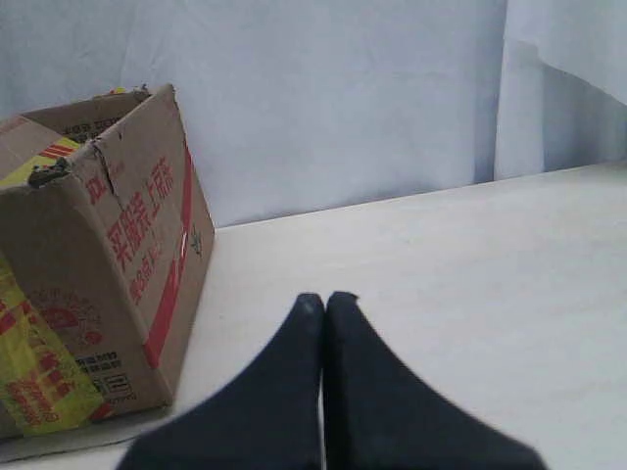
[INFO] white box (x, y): No white box visible
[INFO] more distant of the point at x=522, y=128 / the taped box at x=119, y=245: point at x=522, y=128
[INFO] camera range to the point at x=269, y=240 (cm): 62.0
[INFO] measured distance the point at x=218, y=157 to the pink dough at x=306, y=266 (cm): Not in view
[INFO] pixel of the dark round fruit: Not in the image
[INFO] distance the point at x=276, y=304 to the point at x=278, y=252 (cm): 11.2
